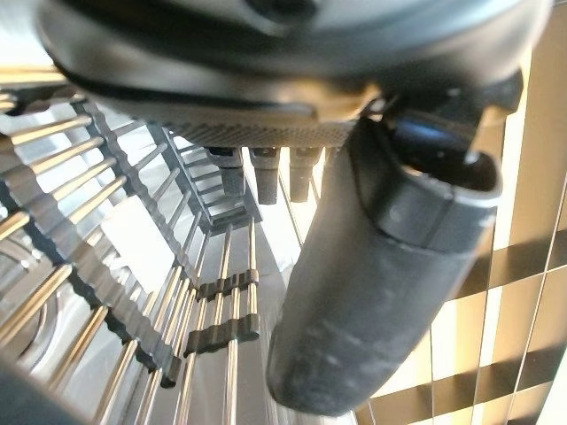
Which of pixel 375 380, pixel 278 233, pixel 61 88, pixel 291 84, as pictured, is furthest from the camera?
pixel 278 233

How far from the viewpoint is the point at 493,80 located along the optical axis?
4.6 centimetres

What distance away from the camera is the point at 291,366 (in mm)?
78

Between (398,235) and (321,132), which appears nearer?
(398,235)

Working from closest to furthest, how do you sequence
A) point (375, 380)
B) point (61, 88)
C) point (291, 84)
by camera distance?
point (291, 84) → point (375, 380) → point (61, 88)

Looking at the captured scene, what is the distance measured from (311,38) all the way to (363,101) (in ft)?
0.050

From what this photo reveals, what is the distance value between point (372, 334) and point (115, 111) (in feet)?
0.254

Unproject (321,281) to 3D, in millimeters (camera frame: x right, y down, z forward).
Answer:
(6, 14, 63)

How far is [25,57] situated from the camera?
0.246 ft

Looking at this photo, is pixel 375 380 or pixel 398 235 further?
pixel 375 380

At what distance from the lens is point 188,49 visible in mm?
44

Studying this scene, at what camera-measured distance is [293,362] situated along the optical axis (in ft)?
0.250

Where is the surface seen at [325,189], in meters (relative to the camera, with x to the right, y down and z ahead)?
(0.007, -0.008, 0.063)

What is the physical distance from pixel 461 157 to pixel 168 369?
19.9 cm

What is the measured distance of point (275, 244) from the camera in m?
0.403

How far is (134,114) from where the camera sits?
6.0 centimetres

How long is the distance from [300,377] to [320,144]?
0.228 feet

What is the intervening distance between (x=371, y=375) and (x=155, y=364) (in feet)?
0.487

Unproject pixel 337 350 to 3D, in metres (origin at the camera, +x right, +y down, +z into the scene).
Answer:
(0.010, 0.032, 0.067)

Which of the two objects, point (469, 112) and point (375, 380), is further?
point (375, 380)

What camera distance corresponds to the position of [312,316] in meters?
0.067

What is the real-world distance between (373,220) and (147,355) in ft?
0.556

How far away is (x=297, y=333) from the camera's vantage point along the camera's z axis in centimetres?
7.2
